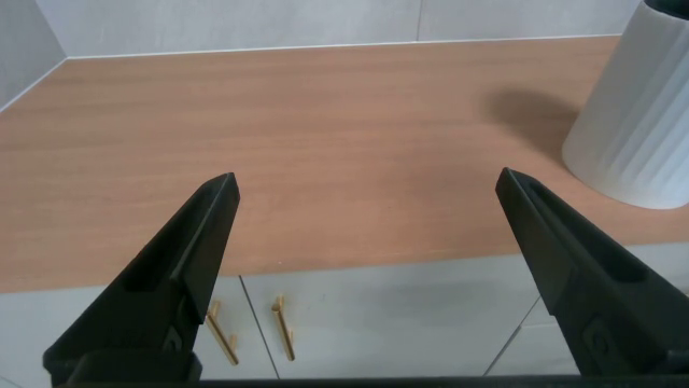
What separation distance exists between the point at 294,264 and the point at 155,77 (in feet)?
1.82

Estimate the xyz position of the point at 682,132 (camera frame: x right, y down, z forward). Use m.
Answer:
(0.352, -0.067, 0.359)

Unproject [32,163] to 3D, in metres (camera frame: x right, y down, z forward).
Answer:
(-0.440, -0.047, 0.483)

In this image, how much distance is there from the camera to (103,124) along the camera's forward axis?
557 mm

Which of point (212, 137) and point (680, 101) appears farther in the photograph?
point (212, 137)

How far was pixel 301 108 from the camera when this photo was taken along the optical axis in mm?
591

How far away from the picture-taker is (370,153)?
0.50 metres

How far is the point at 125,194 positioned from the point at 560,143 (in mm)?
610

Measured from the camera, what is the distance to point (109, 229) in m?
0.39

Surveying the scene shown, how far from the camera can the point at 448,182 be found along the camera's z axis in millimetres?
452

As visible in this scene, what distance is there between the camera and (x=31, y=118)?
0.57 meters

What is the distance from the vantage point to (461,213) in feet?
1.35

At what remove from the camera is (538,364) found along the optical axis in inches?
31.65

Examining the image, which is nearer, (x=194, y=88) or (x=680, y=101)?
(x=680, y=101)

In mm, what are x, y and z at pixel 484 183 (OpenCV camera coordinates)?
(181, -17, 450)

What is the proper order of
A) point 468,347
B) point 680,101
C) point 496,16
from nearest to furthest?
1. point 680,101
2. point 468,347
3. point 496,16

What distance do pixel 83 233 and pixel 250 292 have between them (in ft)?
0.65

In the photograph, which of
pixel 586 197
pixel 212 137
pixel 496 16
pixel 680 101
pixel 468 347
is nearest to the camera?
pixel 680 101

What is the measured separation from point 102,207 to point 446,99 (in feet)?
1.79

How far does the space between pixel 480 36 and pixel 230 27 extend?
0.58m

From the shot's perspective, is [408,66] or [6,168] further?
[408,66]

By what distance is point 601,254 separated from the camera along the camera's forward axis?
8.7 centimetres

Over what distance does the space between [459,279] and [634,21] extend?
1.105 ft
